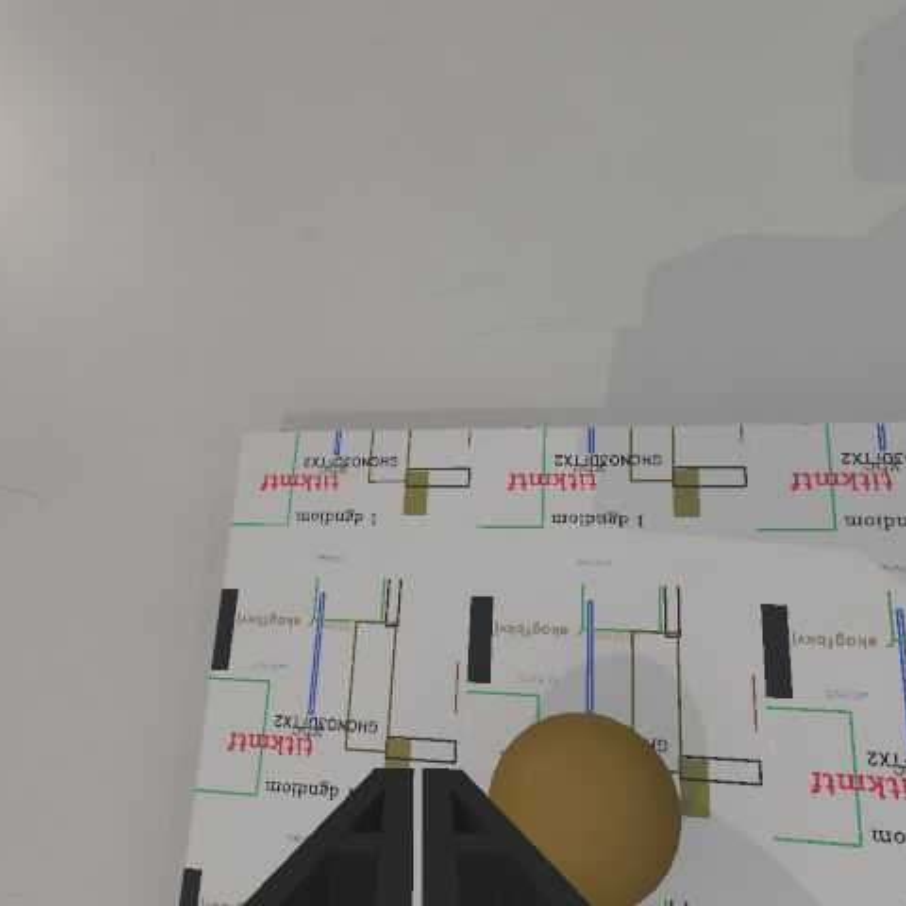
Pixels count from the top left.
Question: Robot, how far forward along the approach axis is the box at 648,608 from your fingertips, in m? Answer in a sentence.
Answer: Along the tool axis, the box at 648,608 sits beyond the tool tip by 0.127 m.

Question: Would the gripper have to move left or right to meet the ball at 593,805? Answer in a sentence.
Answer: The ball at 593,805 lies to the gripper's right.

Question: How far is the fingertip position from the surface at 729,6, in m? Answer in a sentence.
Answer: The separation between the fingertips and the surface at 729,6 measures 0.310 m.

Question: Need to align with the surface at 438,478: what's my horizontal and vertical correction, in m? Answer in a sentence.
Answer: Centering the claw on the surface at 438,478 means moving it 0.006 m to the right and 0.014 m up.

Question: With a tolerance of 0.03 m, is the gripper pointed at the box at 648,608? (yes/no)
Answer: no

